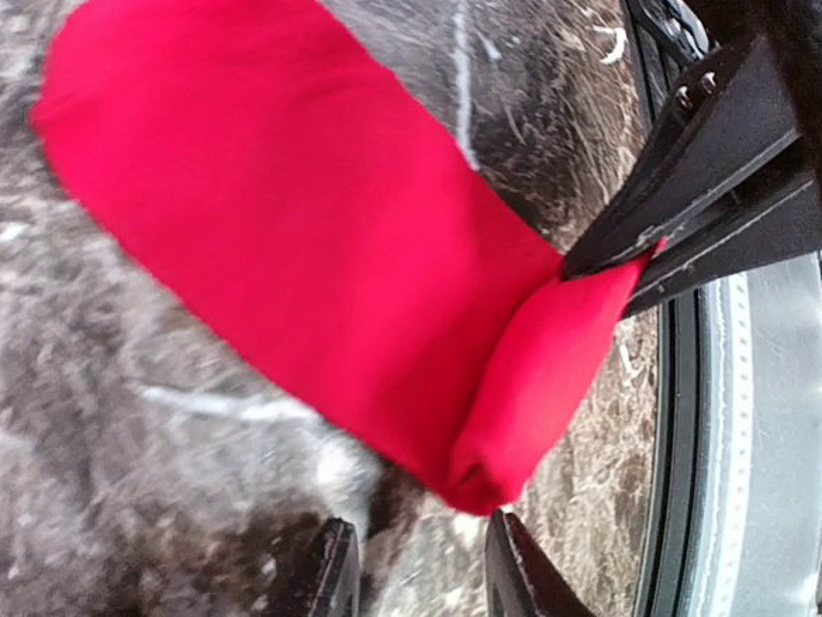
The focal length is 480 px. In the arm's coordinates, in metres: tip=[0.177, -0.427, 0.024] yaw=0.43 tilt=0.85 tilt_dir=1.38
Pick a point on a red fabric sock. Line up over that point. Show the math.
Red fabric sock: at (263, 165)
Spot straight below the gripper: (384, 518)
Gap right in the picture ≈ -0.033 m
Gap up in the picture ≈ 0.078 m
Picture right, in the arm's axes = (cos(yaw), sin(yaw)) = (cos(0.43), sin(0.43)) = (0.909, 0.417)
Picture up, in the arm's axes = (-sin(yaw), cos(yaw)) = (-0.417, 0.909)
Move = gap right · picture right + gap up · picture up = -0.033 · (0.909, 0.417) + 0.078 · (-0.417, 0.909) = (-0.063, 0.057) m
New position = tip + move = (0.177, -0.427) + (-0.063, 0.057) = (0.114, -0.370) m
Length of the move = √((-0.063)² + 0.057²) = 0.085 m
Lined up already (within 0.02 m)? 0.085 ≥ 0.02, so no
